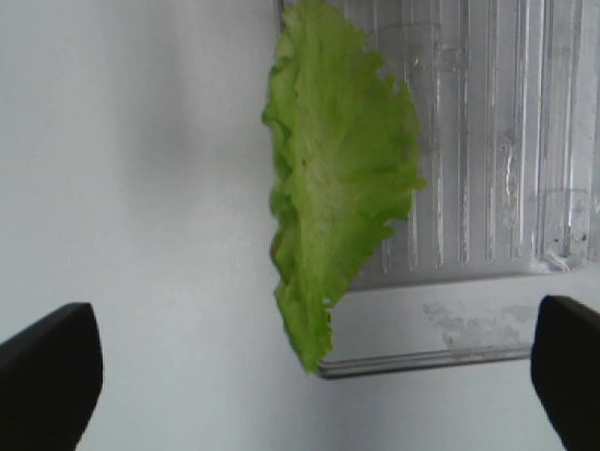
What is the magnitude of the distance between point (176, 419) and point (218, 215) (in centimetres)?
9.4

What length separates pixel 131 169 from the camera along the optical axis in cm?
21.2

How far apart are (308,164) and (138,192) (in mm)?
79

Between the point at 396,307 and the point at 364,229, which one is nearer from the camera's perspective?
the point at 364,229

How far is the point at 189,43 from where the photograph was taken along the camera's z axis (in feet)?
0.655

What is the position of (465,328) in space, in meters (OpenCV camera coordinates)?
(0.073, 0.045, 0.239)

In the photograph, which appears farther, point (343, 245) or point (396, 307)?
point (396, 307)

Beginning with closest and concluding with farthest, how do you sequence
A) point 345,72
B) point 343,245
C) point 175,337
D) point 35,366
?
point 35,366, point 345,72, point 343,245, point 175,337

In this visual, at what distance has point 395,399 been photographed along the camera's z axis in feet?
0.811

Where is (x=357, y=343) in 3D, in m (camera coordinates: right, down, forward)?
(0.025, 0.051, 0.238)

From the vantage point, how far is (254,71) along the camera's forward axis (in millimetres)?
204

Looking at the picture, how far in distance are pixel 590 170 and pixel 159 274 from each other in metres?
0.183

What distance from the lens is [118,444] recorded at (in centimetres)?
24.5

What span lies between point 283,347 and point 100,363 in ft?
0.399

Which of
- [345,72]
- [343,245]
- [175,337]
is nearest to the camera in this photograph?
[345,72]

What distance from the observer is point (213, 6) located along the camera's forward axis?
0.644ft

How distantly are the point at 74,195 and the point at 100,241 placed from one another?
0.067 ft

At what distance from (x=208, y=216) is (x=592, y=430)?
155 millimetres

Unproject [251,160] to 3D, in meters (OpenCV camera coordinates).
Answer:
(-0.019, -0.026, 0.213)

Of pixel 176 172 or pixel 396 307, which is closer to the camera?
pixel 176 172

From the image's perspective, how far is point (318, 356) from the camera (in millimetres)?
152

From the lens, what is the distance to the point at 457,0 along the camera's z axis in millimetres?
200

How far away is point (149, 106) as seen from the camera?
20.5 cm
